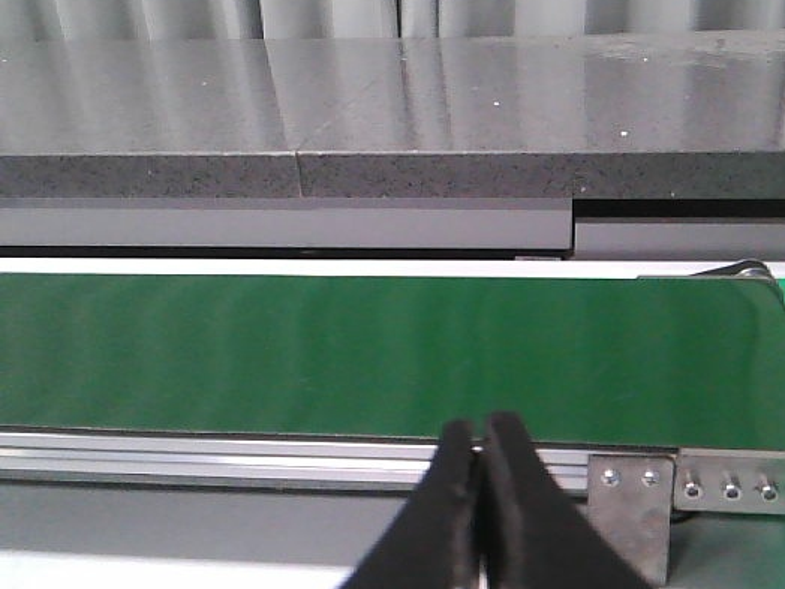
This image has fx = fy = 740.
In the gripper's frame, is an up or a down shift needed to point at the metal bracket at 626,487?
Down.
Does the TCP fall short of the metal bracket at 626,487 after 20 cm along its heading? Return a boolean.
False
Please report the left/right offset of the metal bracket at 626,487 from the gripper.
Right by 57 mm.
